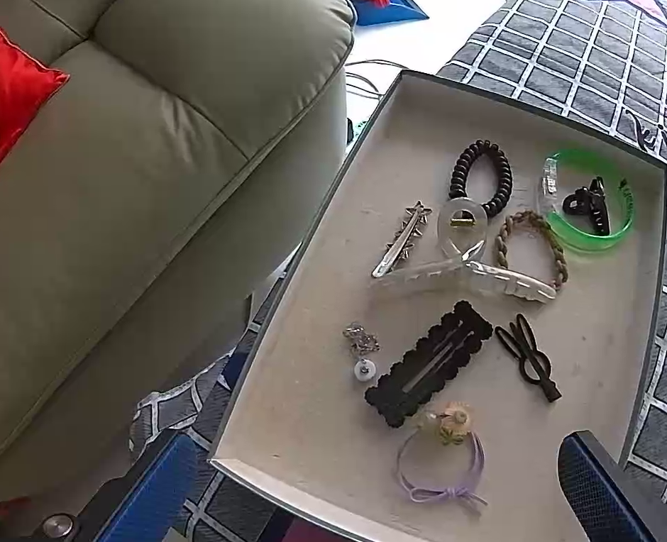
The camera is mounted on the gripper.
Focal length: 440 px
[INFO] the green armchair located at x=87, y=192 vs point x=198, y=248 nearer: The green armchair located at x=87, y=192
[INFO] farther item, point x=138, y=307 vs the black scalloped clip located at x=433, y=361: Point x=138, y=307
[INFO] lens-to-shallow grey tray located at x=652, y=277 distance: 9 inches
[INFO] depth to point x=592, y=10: 15 inches
